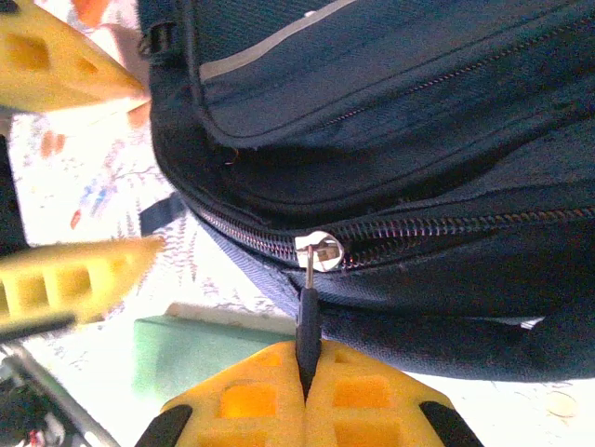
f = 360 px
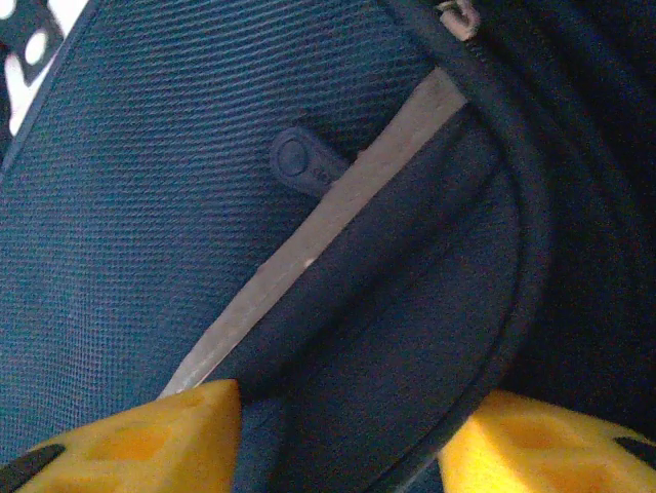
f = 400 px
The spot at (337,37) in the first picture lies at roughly 14.2 cm from the camera.
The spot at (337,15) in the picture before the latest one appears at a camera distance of 14.2 cm.
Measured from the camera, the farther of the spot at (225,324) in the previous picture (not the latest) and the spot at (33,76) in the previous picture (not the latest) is the spot at (225,324) in the previous picture (not the latest).
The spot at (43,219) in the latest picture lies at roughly 13.0 cm from the camera.
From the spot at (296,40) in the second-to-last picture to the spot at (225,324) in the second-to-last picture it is 20.3 cm.
